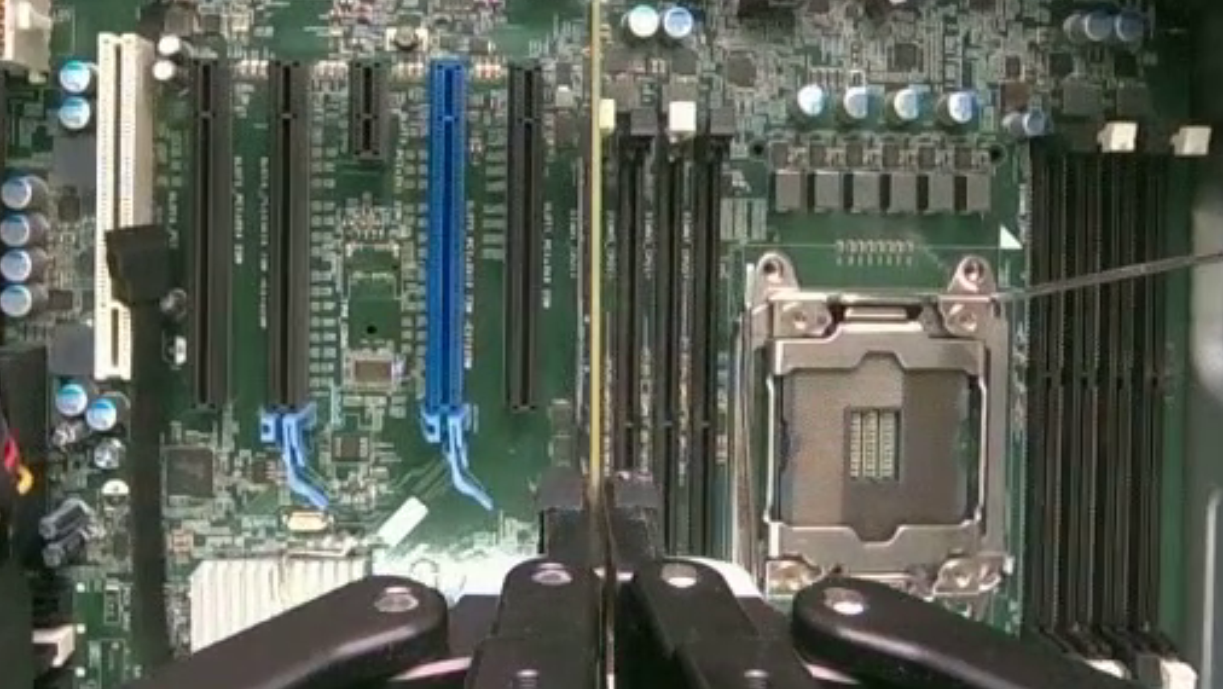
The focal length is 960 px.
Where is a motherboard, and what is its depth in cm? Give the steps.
Position in the image: (523, 194)
Edge pixels: (8, 301), (1097, 264)
Span in pixels = √((1097 − 8)² + (301 − 264)²) = 1090 px
Physical span ≈ 28.7 cm
Distance = focal length × physical span / span in pixels = 960 × 28.7 / 1090 = 25.3 cm
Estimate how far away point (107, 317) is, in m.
0.234
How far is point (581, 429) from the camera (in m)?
0.253
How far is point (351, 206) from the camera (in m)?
0.250
